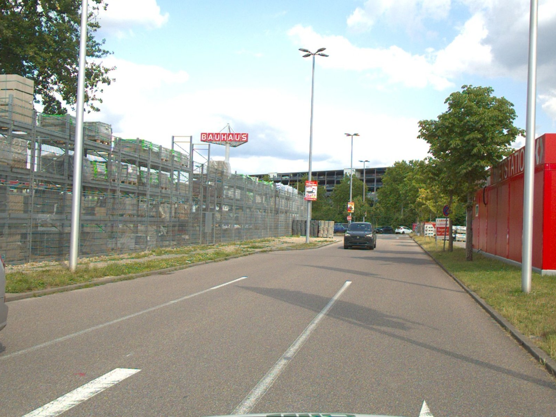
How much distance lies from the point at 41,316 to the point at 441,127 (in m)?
17.3

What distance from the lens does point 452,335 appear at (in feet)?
25.9

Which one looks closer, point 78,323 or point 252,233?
point 78,323

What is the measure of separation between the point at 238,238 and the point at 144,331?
2876 cm

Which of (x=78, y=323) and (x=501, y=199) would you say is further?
(x=501, y=199)

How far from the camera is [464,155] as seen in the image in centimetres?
2157

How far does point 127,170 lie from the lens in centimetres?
2257

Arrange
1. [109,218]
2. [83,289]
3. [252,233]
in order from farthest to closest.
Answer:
[252,233] → [109,218] → [83,289]

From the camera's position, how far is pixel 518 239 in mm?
17874

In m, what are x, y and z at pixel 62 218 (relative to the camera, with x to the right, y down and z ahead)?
(-6.60, 0.30, 17.23)

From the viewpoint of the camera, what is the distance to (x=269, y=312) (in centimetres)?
955

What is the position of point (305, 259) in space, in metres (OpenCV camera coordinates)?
(1.19, 2.08, 24.23)

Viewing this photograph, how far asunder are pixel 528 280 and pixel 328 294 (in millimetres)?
4160

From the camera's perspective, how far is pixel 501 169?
69.5 ft

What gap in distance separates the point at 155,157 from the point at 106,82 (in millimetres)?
4160

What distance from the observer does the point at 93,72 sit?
83.5 ft

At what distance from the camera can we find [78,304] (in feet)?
33.1

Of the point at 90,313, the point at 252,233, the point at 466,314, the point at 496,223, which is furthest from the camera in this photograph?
the point at 252,233

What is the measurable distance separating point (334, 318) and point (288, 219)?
146ft

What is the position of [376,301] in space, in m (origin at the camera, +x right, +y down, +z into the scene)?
(1.97, 1.77, 11.19)

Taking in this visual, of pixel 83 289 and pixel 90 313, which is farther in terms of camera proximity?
pixel 83 289

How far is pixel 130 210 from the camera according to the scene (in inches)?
853

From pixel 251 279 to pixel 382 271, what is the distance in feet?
17.4
